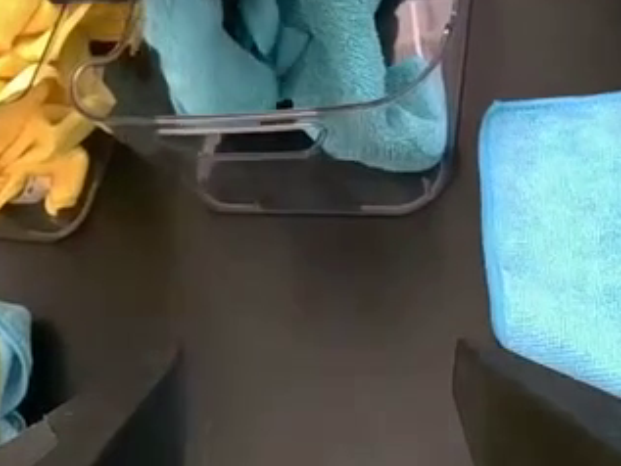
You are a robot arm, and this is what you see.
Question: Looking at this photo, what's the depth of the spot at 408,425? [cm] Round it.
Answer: It's roughly 28 cm from the lens.

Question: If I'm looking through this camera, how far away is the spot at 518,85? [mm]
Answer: 346 mm from the camera.

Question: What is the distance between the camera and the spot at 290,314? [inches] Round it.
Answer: 13 in.

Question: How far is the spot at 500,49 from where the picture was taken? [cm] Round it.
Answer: It's about 36 cm away.

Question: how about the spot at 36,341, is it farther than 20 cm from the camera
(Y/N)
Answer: Y.

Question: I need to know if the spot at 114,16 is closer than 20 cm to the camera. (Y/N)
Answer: N.

